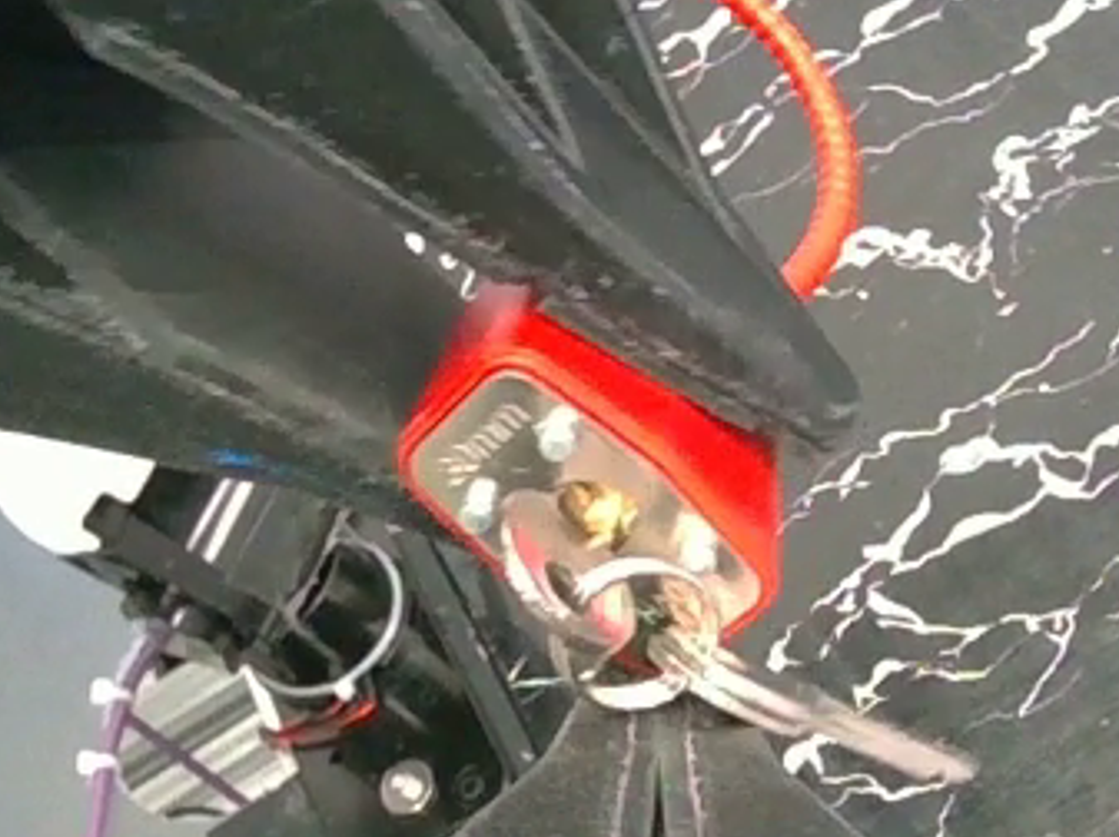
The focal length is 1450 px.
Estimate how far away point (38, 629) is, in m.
0.603
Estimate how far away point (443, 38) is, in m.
0.106
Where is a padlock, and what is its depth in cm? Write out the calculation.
Location: (576, 466)
Opposite edges: (428, 386), (770, 597)
Span in the image = √((770 − 428)² + (597 − 386)²) = 402 px
Actual span ≈ 3.4 cm
Depth = focal length × actual span / span in the image = 1450 × 3.4 / 402 = 12.3 cm
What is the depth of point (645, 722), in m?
0.119
